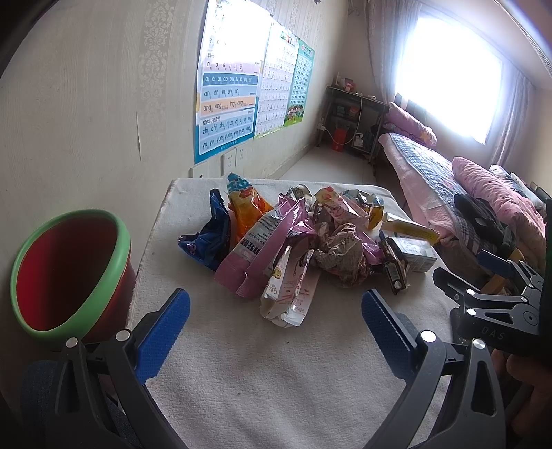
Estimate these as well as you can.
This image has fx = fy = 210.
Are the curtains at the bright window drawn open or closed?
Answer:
Open
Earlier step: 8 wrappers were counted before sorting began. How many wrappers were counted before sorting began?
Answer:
8 wrappers
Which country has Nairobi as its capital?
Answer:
Kenya
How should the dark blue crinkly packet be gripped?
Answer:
Gently, without tearing it
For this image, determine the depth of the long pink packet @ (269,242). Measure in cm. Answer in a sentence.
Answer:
It's about 22.9 cm away.
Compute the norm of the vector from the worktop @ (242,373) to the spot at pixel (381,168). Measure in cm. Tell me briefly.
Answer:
~192.9 cm
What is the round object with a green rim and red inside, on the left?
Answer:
A tub or bin
